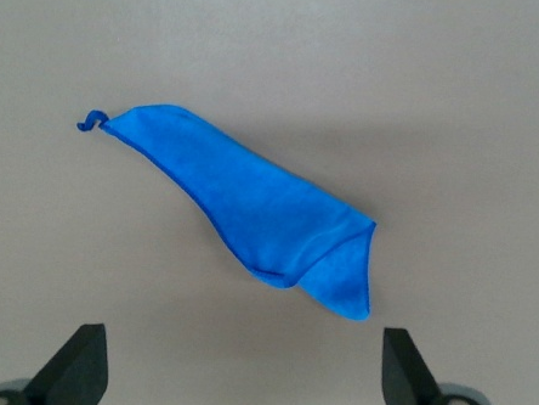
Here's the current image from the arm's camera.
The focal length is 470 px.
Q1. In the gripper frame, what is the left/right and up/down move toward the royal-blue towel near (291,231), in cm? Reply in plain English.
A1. In the tool frame, pointing the fingers straight at the royal-blue towel near (291,231) calls for a shift of 2.7 cm right and 4.9 cm down.

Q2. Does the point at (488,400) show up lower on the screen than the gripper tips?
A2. Yes.

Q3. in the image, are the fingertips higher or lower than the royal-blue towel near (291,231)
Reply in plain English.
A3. In the image, the fingertips appear lower than the royal-blue towel near (291,231).

